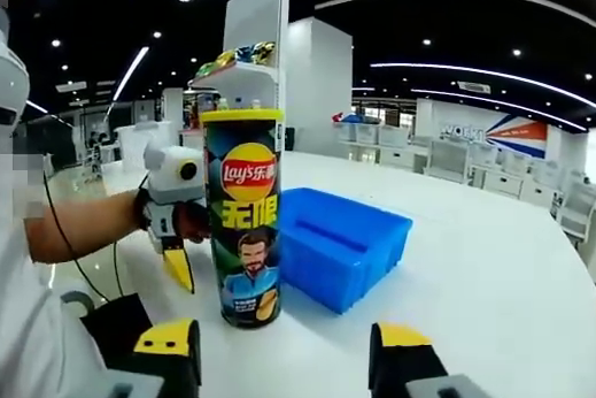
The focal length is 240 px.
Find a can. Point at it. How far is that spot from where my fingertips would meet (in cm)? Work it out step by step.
Where the fingertips would meet: at (308, 306), depth ≈ 12.8 cm
Can: at (244, 138), depth ≈ 16.4 cm
Forward = object depth - fingertip depth = 16.4 - 12.8 = 3.6 cm
Right of the fingertips ≈ -4.2 cm
Down from the fingertips ≈ -10.4 cm
Total distance = √(forward² + right² + down²) = √(3.6² + (-4.2)² + (-10.4)²) = 11.8 cm
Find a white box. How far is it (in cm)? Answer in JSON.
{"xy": [394, 137], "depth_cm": 244.7}
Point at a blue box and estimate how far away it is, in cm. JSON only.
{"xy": [340, 244], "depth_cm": 39.7}
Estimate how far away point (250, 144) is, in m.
0.167
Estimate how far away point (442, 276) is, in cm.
29.9
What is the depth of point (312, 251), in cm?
24.9
